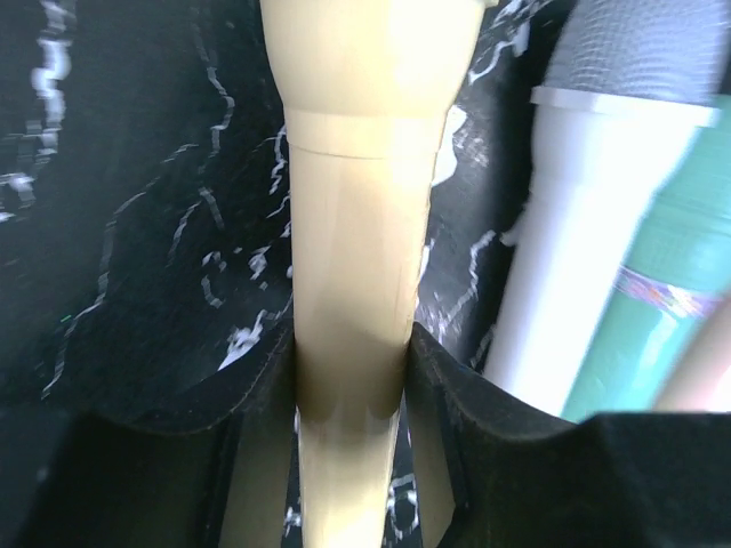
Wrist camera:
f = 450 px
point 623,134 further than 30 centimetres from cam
Nope
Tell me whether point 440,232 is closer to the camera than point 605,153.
Nope
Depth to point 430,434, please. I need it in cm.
9.4 centimetres
